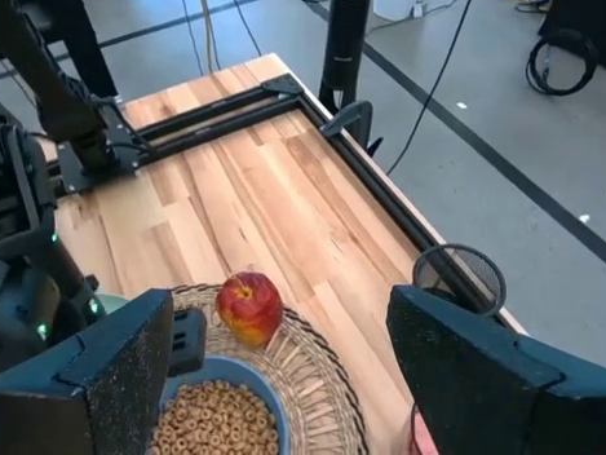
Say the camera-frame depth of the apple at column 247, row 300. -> Depth: 454 mm.
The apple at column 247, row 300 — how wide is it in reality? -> I'd put it at 77 mm.
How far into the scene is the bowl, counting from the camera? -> It's roughly 434 mm from the lens.
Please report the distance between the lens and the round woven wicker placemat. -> Depth: 489 mm.
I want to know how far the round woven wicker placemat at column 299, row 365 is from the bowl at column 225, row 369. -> Best guess: 101 mm.
